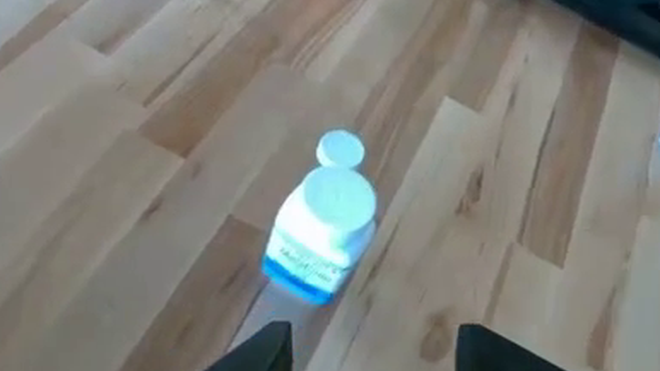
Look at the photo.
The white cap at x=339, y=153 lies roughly 0.222 meters from the fingertips.
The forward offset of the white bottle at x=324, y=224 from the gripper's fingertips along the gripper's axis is 0.162 meters.
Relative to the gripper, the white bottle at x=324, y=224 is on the left.
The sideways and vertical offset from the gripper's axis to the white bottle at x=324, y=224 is 0.016 meters left and 0.023 meters down.
